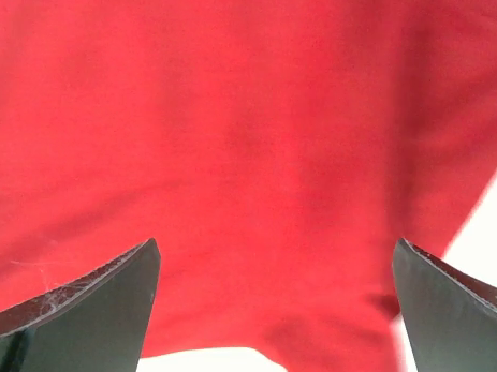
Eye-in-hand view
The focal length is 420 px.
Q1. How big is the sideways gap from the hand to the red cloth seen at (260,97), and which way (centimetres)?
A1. 0.8 centimetres to the left

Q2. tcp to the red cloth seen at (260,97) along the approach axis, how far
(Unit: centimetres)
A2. 11.5 centimetres

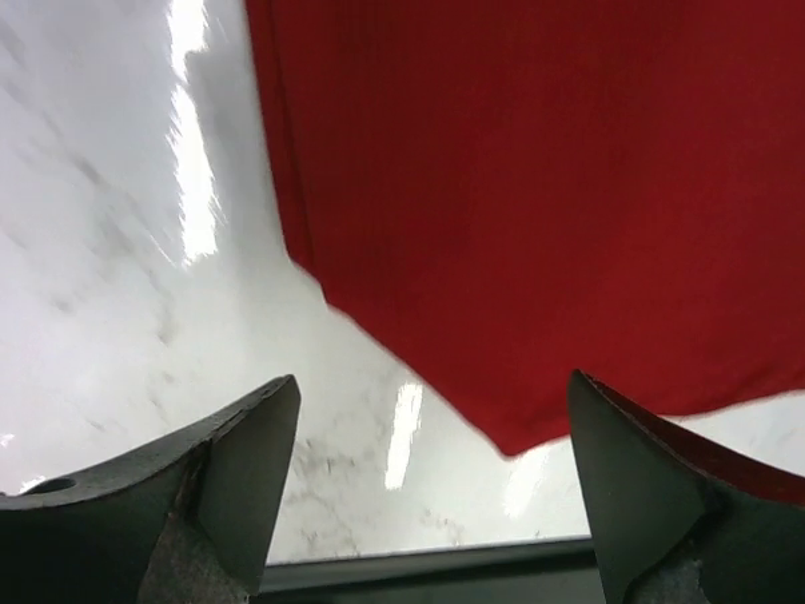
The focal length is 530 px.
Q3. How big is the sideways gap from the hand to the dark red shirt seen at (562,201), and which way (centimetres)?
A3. 4.8 centimetres to the right

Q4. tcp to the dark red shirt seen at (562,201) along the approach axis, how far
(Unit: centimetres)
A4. 7.4 centimetres

